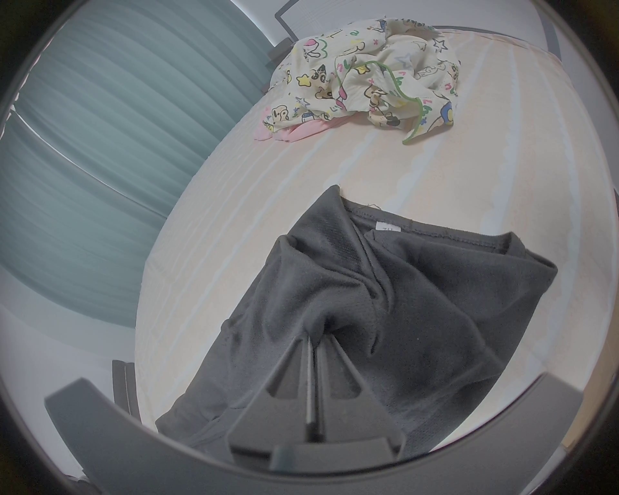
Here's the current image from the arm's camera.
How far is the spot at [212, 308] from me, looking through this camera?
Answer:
21.4 centimetres
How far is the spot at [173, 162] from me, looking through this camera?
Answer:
101.6 centimetres
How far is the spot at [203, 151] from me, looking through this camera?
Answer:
111.4 centimetres
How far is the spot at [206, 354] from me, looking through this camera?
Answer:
18.8 centimetres
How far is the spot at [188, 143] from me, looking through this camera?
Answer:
101.4 centimetres
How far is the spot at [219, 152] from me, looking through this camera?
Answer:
69.1 centimetres
